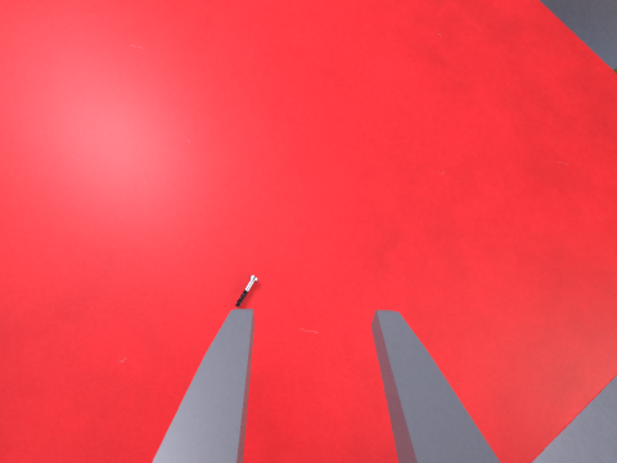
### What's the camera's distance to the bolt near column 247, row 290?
About 189 millimeters.

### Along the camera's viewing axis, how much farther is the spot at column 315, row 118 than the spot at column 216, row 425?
Roughly 166 millimeters farther from the camera.

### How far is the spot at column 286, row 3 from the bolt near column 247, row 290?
249 millimeters

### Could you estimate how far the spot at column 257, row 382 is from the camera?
It's 178 millimeters away.

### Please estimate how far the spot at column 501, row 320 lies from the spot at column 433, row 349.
About 52 millimeters, straight-line.

